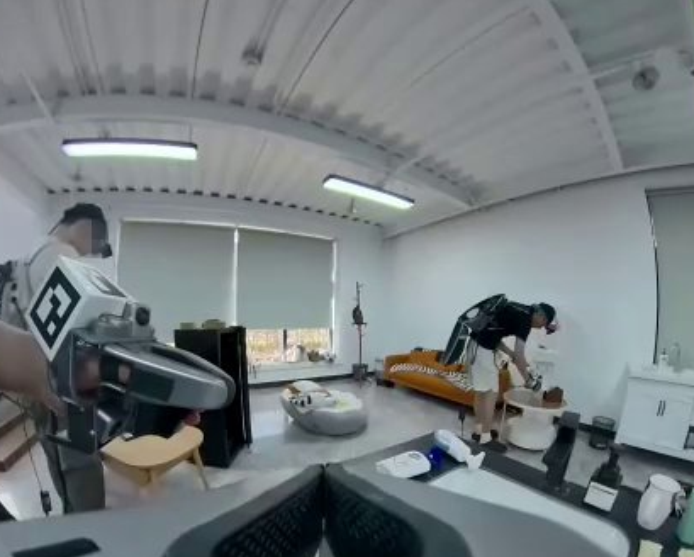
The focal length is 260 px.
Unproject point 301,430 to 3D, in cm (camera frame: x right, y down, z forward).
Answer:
(-44.0, 146.7, 217.5)

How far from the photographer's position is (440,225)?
13.467 ft

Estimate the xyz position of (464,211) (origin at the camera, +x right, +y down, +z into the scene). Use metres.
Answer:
(1.669, -1.004, 3.628)

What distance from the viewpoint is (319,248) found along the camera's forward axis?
450.9 centimetres

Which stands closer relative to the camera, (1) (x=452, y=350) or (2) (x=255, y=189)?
(1) (x=452, y=350)

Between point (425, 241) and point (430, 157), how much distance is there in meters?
1.742

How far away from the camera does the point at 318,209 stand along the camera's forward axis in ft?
14.066

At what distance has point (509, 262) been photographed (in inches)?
121.58

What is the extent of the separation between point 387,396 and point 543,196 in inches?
131.16

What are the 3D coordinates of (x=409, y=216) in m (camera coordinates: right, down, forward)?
(1.073, -1.081, 4.470)

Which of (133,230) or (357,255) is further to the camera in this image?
(357,255)

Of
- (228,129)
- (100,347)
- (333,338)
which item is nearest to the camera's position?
(100,347)

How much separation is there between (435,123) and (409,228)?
2294 millimetres

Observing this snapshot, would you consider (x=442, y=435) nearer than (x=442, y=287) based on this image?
Yes

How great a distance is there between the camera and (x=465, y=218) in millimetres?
3721

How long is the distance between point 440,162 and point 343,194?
1.412m

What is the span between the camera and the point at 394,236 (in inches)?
194.78

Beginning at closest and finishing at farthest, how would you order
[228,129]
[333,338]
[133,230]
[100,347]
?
[100,347] < [228,129] < [133,230] < [333,338]

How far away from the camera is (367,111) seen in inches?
84.91

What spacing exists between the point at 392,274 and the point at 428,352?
168.2cm

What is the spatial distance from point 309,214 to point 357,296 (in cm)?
158.1

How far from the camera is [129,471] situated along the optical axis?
77.7 cm

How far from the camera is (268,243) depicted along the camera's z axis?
4.069 m
